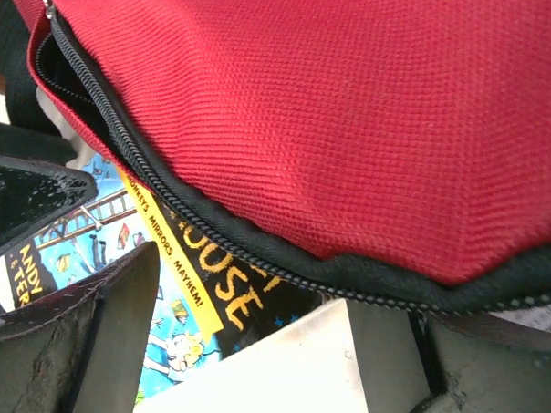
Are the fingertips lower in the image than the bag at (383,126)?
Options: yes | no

yes

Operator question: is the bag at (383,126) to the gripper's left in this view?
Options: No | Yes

No

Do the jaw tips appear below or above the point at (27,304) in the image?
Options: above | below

above

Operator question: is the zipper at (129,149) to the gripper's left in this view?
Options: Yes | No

Yes

